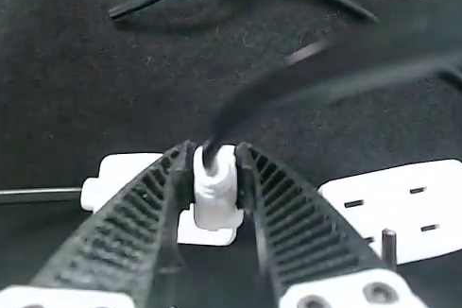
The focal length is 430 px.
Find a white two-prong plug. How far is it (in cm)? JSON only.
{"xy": [213, 195], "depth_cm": 12.0}
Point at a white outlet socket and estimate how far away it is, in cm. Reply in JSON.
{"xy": [119, 173], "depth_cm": 15.2}
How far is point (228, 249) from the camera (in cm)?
15.7
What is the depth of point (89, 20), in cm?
19.2
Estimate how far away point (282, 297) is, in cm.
7.8
